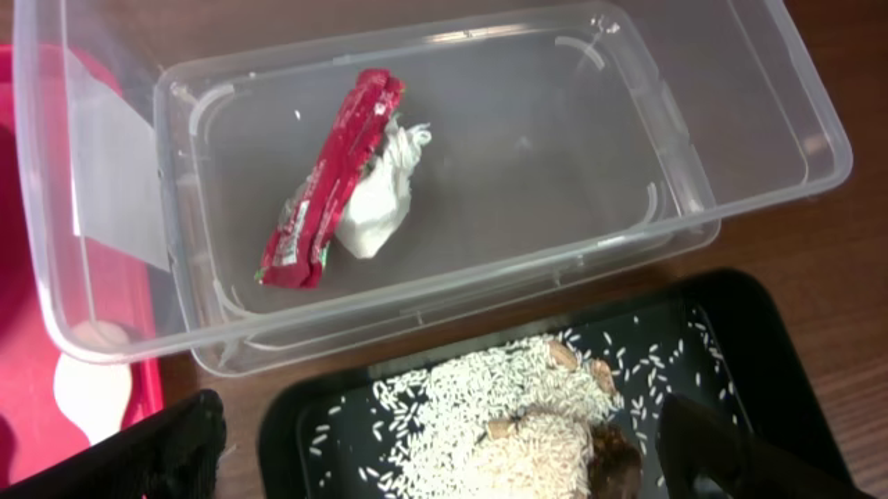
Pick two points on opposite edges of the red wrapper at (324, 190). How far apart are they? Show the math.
Real size ≈ 13.0 cm
Edge pixels: (282, 286), (379, 69)
Apparent size = √((379 - 282)² + (286 - 69)²) = 238 px
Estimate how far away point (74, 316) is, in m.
0.14
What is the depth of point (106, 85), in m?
0.20
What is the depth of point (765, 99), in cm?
22.3
